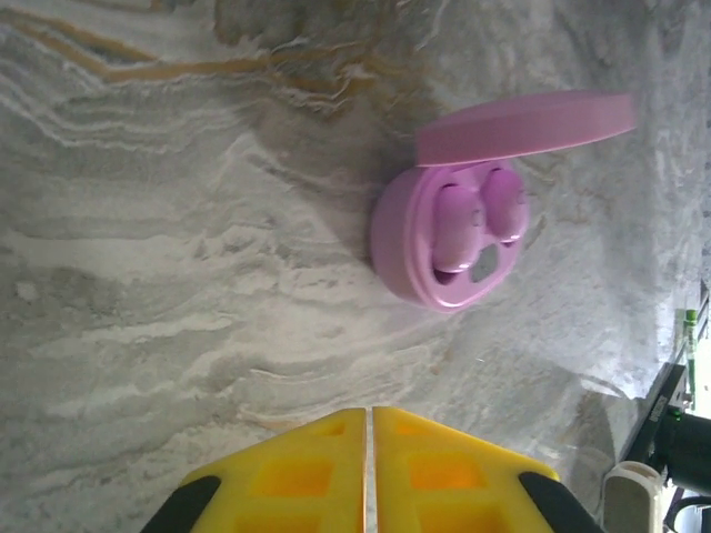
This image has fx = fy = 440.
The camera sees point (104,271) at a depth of 2.8 inches.
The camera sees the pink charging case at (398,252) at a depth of 4.1 inches.
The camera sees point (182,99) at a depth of 3.1 inches.
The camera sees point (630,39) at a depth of 10.7 inches.
